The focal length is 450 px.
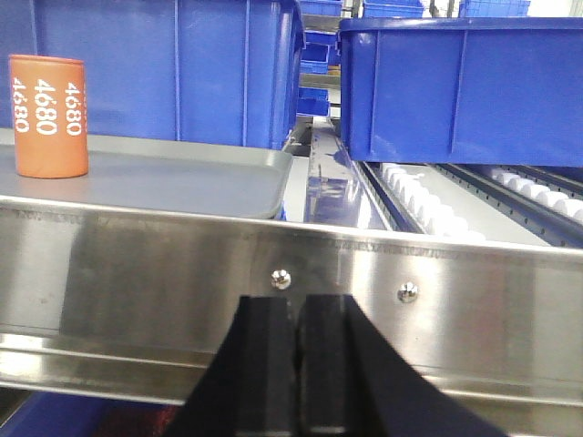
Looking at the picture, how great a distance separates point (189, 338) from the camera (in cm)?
21.9

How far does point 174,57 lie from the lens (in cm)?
42.4

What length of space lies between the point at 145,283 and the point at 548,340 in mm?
187

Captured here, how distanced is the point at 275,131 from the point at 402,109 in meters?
0.202

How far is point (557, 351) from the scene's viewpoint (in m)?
0.210

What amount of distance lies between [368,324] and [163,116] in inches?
15.33

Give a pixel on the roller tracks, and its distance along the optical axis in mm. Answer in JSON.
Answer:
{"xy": [444, 217], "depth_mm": 340}

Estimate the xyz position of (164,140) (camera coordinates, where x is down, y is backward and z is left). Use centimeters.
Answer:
(-6.1, -44.1, 12.4)

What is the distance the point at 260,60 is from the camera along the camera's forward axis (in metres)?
0.419

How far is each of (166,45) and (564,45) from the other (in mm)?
447

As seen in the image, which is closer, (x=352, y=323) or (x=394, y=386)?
(x=394, y=386)

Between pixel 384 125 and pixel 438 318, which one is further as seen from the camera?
pixel 384 125

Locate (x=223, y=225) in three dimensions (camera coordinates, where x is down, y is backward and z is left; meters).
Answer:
(0.009, -0.189, 0.028)

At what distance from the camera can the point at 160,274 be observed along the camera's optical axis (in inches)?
8.12

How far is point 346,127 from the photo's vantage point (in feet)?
1.971

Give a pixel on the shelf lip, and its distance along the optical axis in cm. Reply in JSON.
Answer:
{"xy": [455, 310], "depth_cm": 20.7}

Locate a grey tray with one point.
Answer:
[183, 177]

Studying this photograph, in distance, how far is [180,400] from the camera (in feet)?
0.741

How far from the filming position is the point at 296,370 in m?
0.085
